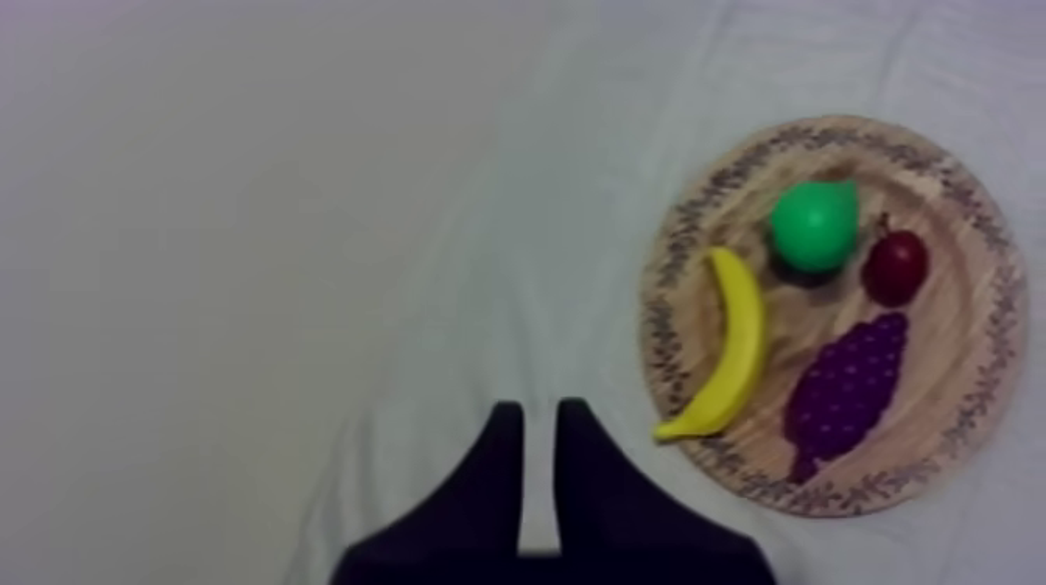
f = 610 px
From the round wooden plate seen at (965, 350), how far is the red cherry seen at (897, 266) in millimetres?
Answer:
90
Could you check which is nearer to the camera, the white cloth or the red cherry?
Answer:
red cherry
